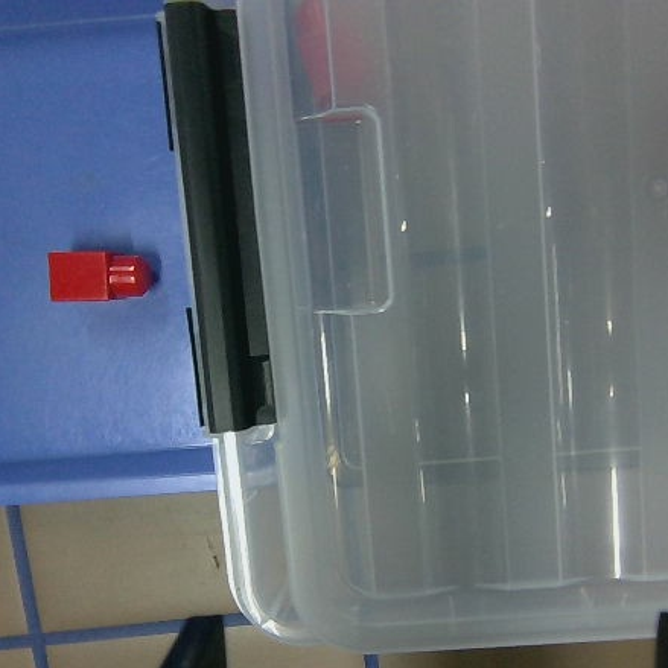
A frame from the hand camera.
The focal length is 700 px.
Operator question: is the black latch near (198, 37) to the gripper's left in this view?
yep

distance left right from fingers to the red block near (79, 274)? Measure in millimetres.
left by 209 millimetres

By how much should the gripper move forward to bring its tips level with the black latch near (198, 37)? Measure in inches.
5.9 inches

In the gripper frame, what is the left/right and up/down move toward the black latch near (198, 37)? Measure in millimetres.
left by 92 millimetres / up by 180 millimetres

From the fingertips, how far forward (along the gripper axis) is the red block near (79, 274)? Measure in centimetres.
29.5 centimetres

